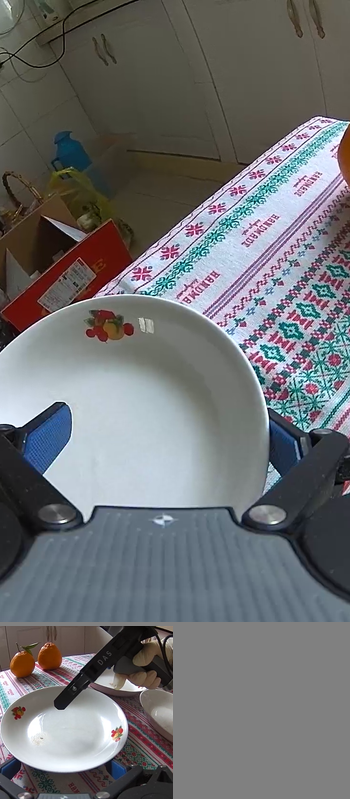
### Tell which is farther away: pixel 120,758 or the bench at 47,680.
The bench at 47,680.

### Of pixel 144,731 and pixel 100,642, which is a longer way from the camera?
Pixel 100,642.

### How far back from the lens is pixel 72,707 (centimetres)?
Approximately 23.0 cm.

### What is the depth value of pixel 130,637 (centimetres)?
Approximately 14.9 cm.

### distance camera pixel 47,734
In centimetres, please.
Approximately 18.0 cm.

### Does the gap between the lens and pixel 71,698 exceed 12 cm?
Yes.

